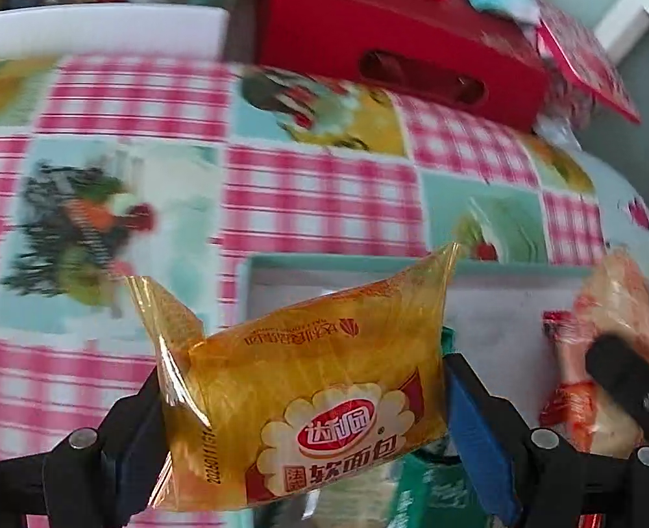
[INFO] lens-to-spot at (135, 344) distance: 0.169 meters
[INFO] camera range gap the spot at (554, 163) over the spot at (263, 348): 0.222 meters
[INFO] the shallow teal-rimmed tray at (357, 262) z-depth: 0.194 meters
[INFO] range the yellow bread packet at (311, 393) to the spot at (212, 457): 0.029 meters
